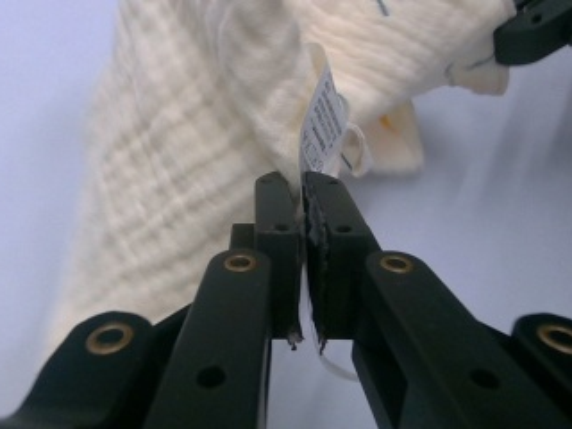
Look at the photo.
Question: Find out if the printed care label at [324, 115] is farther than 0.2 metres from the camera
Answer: No.

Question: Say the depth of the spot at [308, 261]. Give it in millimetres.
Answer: 98

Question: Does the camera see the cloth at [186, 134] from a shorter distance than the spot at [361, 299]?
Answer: No.

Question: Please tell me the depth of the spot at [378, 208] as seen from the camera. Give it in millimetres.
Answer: 190

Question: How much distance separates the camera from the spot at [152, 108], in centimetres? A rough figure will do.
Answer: 16

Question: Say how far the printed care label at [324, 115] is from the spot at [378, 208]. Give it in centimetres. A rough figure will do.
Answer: 9

